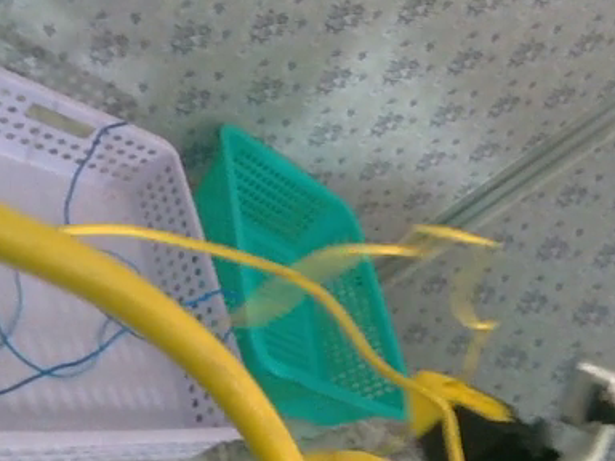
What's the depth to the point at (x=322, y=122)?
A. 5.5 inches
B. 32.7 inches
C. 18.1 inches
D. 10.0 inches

B

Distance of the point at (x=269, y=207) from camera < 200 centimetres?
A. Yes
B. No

A

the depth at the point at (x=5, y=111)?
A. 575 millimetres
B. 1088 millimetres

A

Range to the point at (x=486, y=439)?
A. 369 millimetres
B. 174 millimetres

A

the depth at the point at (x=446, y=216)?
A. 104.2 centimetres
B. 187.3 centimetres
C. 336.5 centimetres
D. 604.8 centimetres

A

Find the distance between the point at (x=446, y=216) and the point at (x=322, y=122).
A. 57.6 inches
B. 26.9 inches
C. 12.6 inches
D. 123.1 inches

C

